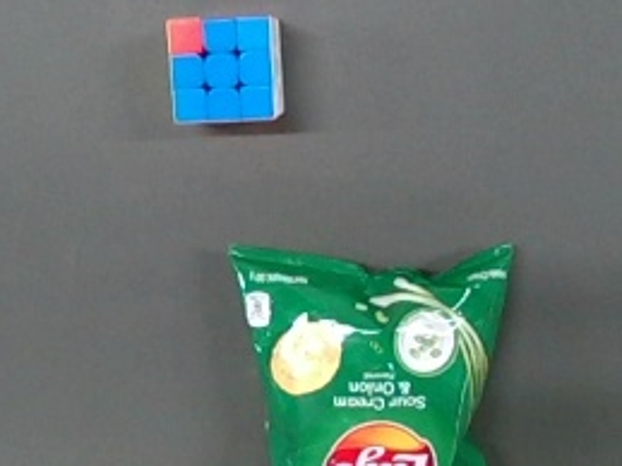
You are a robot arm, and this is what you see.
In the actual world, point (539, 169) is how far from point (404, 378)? My estimate is 14.8 cm.
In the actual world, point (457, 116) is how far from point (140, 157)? My estimate is 18.9 cm.
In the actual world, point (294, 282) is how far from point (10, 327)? My estimate is 18.6 cm.
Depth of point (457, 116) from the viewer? About 55.0 cm from the camera.
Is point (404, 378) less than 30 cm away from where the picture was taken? no
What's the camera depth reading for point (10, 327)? Depth: 57.9 cm.
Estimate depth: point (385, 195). About 56.0 cm from the camera.
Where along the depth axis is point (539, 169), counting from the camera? Approximately 55.3 cm.
